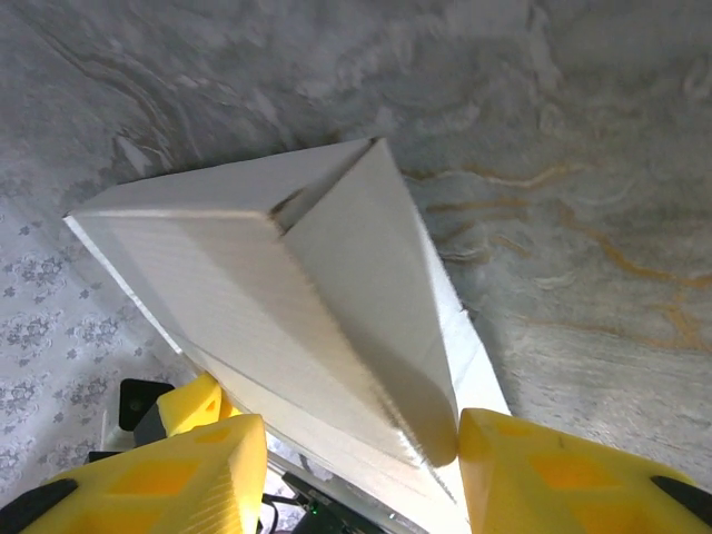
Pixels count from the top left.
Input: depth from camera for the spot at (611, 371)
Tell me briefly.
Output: From where the picture was taken, the spot at (611, 371) is about 0.089 metres away.
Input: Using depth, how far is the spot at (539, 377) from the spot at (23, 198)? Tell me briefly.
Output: The distance of the spot at (539, 377) from the spot at (23, 198) is about 0.569 metres.
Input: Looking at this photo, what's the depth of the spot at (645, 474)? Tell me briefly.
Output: The spot at (645, 474) has a depth from the camera of 0.063 metres.
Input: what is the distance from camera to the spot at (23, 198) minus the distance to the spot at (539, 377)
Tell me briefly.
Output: The spot at (23, 198) sits deeper in the scene than the spot at (539, 377), by 0.374 metres.
